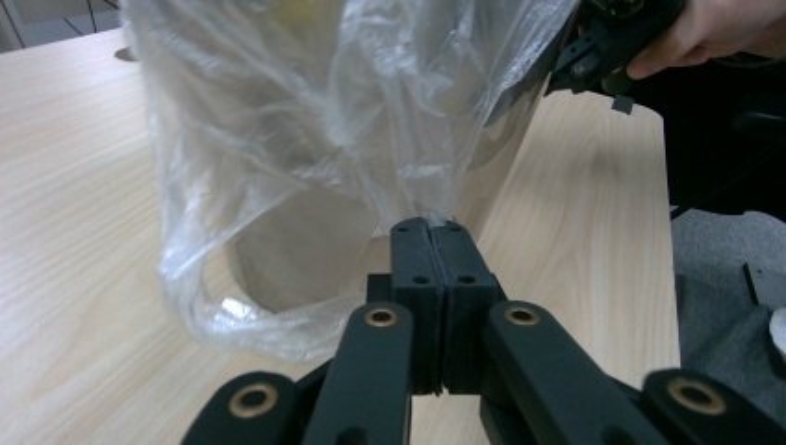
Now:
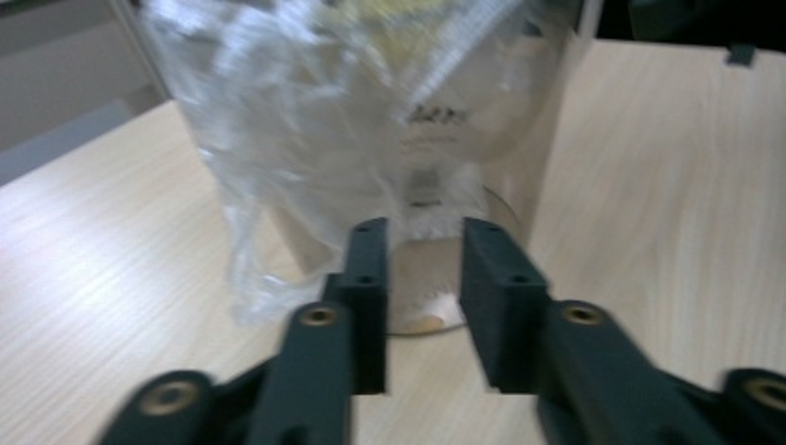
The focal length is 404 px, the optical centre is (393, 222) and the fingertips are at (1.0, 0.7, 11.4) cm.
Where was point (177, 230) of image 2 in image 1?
[49, 196]
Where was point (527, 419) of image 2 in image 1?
[470, 420]
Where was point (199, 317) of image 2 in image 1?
[80, 303]
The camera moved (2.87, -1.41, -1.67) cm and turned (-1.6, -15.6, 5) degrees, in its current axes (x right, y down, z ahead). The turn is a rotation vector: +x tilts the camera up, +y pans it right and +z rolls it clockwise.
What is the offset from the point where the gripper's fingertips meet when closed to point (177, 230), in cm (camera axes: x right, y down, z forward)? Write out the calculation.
Match in image 1: (49, 196)
Lens distortion: small
Without the rotation = (49, 196) rotated by (1.6, 15.6, -5) degrees = (205, 211)
Parallax in x = 205 - 177 = 28 px
Pixels from centre = 205 - 393 = -188 px
Depth = (focal length × move right - pixels from centre × move ahead) / parallax = (404 × 2.87 - (-188) × (-1.67)) / 28 = (1159.48 - 313.96) / 28 = 845.52 / 28 = 30.2 cm
Right of the camera ≈ -16.3 cm
Down from the camera ≈ 0.6 cm
Offset = (right, down, depth) - fingertips = (-16.3, 0.6, 30.2) - (1.0, 0.7, 11.4) = (-17.3, -0.1, 18.8) cm
Between the fingers? no
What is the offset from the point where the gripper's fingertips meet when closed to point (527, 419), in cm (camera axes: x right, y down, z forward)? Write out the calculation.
Match in image 1: (470, 420)
Lens distortion: small
Without the rotation = (470, 420) rotated by (1.6, 15.6, -5) degrees = (610, 412)
Parallax in x = 610 - 527 = 83 px
Pixels from centre = 610 - 393 = 217 px
Depth = (focal length × move right - pixels from centre × move ahead) / parallax = (404 × 2.87 - 217 × (-1.67)) / 83 = (1159.48 - (-362.39)) / 83 = 1521.87 / 83 = 18.3 cm
Right of the camera = (x - centre x) × depth / focal length = (527 - 393) × 18.3 / 404 = 6.1 cm
Down from the camera = (y - centre y) × depth / focal length = (419 - 222) × 18.3 / 404 = 8.9 cm
Offset = (right, down, depth) - fingertips = (6.1, 8.9, 18.3) - (1.0, 0.7, 11.4) = (5.1, 8.2, 6.9) cm
Between the fingers? no
